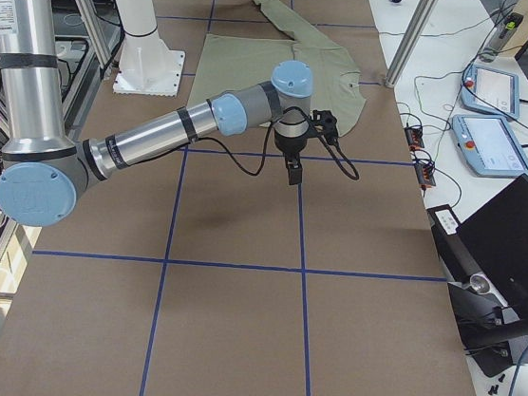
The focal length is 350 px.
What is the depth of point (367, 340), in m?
0.90
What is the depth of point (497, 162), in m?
1.32
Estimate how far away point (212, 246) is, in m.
1.05
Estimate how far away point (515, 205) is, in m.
0.81
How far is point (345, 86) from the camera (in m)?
1.44
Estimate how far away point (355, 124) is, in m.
1.32
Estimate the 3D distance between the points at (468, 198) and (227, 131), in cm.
107.0
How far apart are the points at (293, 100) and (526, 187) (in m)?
0.58
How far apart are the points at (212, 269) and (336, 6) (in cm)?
148.3
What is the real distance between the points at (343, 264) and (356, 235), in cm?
10.9
